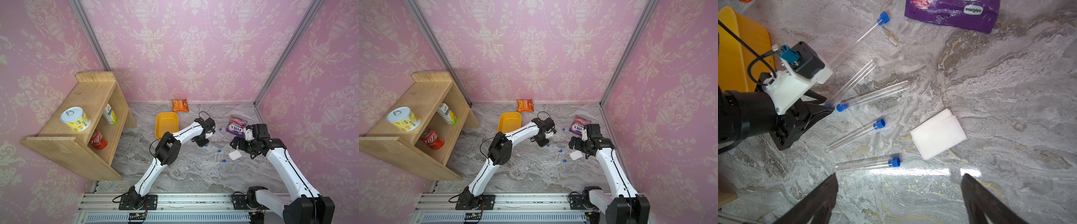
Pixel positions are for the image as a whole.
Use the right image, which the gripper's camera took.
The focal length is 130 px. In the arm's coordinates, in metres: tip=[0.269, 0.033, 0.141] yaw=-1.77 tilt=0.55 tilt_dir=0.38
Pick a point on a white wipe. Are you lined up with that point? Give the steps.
White wipe: pixel (937, 134)
Going straight down, the gripper lands at: (921, 141)
Offset right in the image ≈ 0.025 m
Offset up in the image ≈ 0.013 m
Image right, in the arm's axes = (cos(yaw), sin(yaw)) = (cos(-1.77), sin(-1.77)) = (-0.198, -0.980)
Image up, in the arm's axes = (-sin(yaw), cos(yaw)) = (0.980, -0.198)
Move = offset right × image right + offset up × image up = 0.025 × (-0.198, -0.980) + 0.013 × (0.980, -0.198) = (0.008, -0.027) m
Goal = tip + move = (0.269, 0.033) + (0.008, -0.027) = (0.277, 0.006) m
Distance to move = √(0.008² + (-0.027)²) = 0.028 m
Lined up (within 0.02 m)? 0.028 ≥ 0.02, so no
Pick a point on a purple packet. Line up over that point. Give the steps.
Purple packet: pixel (953, 15)
Going straight down, the gripper lands at: (921, 141)
Offset right in the image ≈ 0.046 m
Offset up in the image ≈ 0.180 m
Image right, in the arm's axes = (cos(yaw), sin(yaw)) = (cos(-1.77), sin(-1.77)) = (-0.198, -0.980)
Image up, in the arm's axes = (-sin(yaw), cos(yaw)) = (0.980, -0.198)
Move = offset right × image right + offset up × image up = 0.046 × (-0.198, -0.980) + 0.180 × (0.980, -0.198) = (0.167, -0.081) m
Goal = tip + move = (0.269, 0.033) + (0.167, -0.081) = (0.436, -0.048) m
Distance to move = √(0.167² + (-0.081)²) = 0.186 m
Lined up before moving (within 0.02 m)? 0.186 ≥ 0.02, so no
